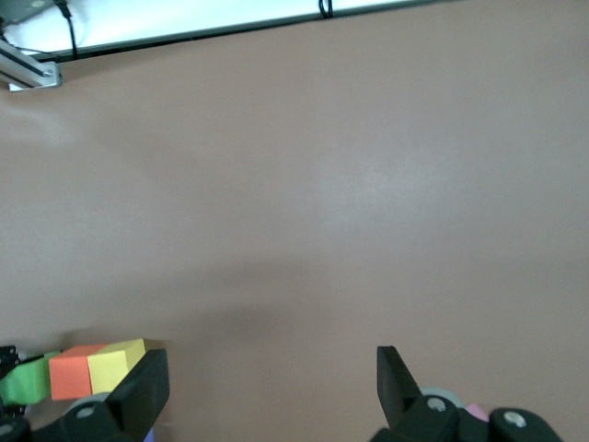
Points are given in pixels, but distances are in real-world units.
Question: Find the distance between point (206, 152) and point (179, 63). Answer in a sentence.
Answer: Measured in 3D, the distance from point (206, 152) to point (179, 63) is 16 cm.

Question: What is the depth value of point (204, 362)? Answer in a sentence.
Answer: Point (204, 362) sits 58 cm from the camera.

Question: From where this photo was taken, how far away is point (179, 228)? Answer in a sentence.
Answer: Relative to the camera, point (179, 228) sits at a depth of 58 cm.

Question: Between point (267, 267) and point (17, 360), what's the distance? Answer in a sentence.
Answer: The estimated distance from point (17, 360) to point (267, 267) is 40 cm.

